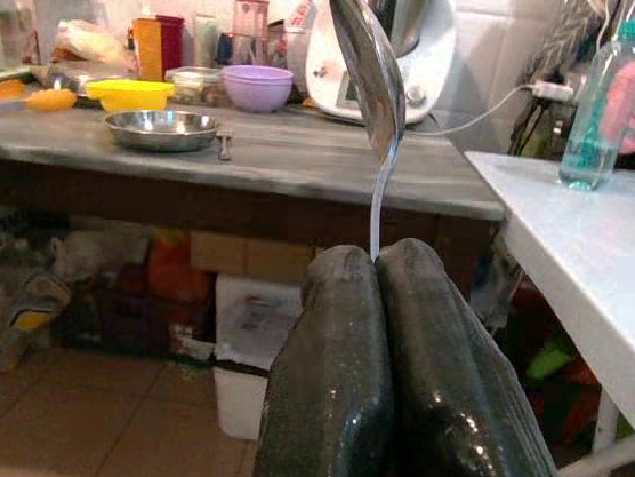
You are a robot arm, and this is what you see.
[request] How far away from the viewer does the green-blue bottle near <589, 124> sit?
(A) 63.7 centimeters
(B) 38.1 centimeters
[reply] (A)
[request] Is the metal spoon near <364, 66> less than 5 centimeters out from the lens?
(A) Yes
(B) No
[reply] (B)
[request] If I'm looking through this camera, how far away is the point at <145, 119>?
(A) 70.3 centimeters
(B) 118.8 centimeters
[reply] (A)
[request] Does the point at <624, 104> lie beyond 100 centimeters of the camera?
(A) No
(B) Yes
[reply] (A)
[request] Guess how far the point at <587, 85> is from the lens.
(A) 115.4 centimeters
(B) 383.2 centimeters
(C) 63.3 centimeters
(D) 210.3 centimeters
[reply] (C)
[request] So which is further, the point at <342, 80> or the point at <414, 366>?
(A) the point at <342, 80>
(B) the point at <414, 366>
[reply] (A)
[request] Check the photo: how much farther is the point at <594, 163> than the point at <335, 336>?
(A) 103.4 centimeters
(B) 58.2 centimeters
[reply] (B)
[request] Measure the point at <342, 80> to the metal spoon near <364, 66>, straight line.
(A) 43.1 centimeters
(B) 84.9 centimeters
[reply] (B)
